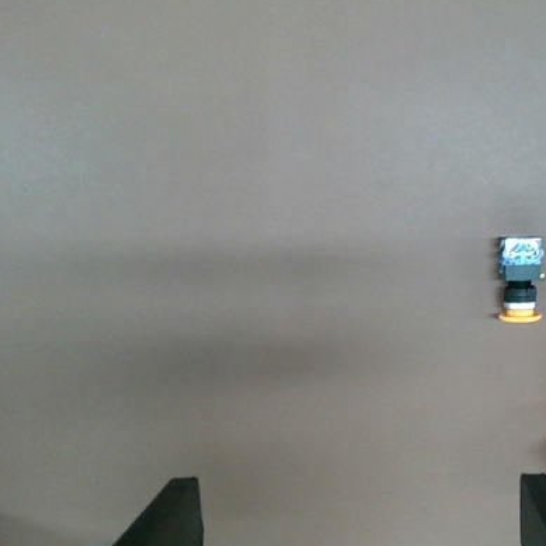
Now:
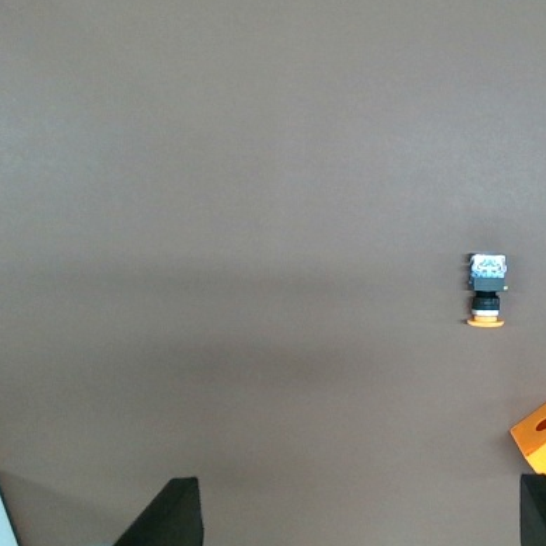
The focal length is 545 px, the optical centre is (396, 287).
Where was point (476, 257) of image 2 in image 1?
[507, 241]
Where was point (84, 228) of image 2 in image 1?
[53, 229]
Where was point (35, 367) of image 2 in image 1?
[9, 390]
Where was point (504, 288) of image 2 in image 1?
[541, 276]
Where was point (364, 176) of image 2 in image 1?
[371, 153]
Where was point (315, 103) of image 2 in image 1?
[309, 69]
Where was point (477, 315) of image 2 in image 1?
[510, 308]
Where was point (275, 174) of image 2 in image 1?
[268, 156]
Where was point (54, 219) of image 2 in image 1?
[16, 221]
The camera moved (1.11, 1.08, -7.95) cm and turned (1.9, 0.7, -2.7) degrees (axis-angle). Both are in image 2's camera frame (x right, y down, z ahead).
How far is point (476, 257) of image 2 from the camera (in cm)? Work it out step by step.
Match in image 1: (507, 241)
Lens distortion: small
Without the rotation = (507, 241) rotated by (-1.9, -0.7, 2.7) degrees = (501, 264)
Parallax in x = 501 - 476 = 25 px
Pixels from centre = 501 - 396 = 105 px
Depth = (focal length × move right - pixels from centre × move ahead) / parallax = (545 × 1.11 - 105 × (-7.95)) / 25 = (604.95 - (-834.75)) / 25 = 1439.7 / 25 = 57.6 cm
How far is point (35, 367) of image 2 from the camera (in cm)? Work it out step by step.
Match in image 1: (9, 390)
Lens distortion: small
Without the rotation = (9, 390) rotated by (-1.9, -0.7, 2.7) degrees = (-9, 391)
Parallax in x = -9 - 35 = -44 px
Pixels from centre = -9 - 396 = -405 px
Depth = (focal length × move right - pixels from centre × move ahead) / parallax = (545 × 1.11 - (-405) × (-7.95)) / (-44) = (604.95 - 3219.75) / (-44) = -2614.8 / (-44) = 59.4 cm
